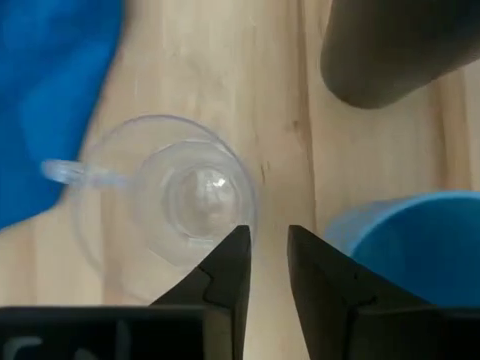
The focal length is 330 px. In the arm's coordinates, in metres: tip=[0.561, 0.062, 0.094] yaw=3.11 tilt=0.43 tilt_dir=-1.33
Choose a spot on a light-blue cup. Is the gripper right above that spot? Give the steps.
Light-blue cup: pixel (463, 246)
Going straight down, the gripper lands at: (279, 220)
Error right in the picture: about 0.080 m
Error up in the picture: about -0.007 m
Picture right, in the arm's axes = (cos(yaw), sin(yaw)) = (cos(3.11), sin(3.11)) = (-1.000, 0.032)
Picture up, in the arm's axes = (-sin(yaw), cos(yaw)) = (-0.032, -1.000)
Move = error right * picture right + error up * picture up = 0.080 * (-1.000, 0.032) + (-0.007) * (-0.032, -1.000) = (-0.080, 0.010) m
Goal = tip + move = (0.561, 0.062) + (-0.080, 0.010) = (0.481, 0.072) m
Length of the move = sqrt((-0.080)^2 + 0.010^2) = 0.081 m
Lined up (within 0.02 m)? 0.081 >= 0.02, so no
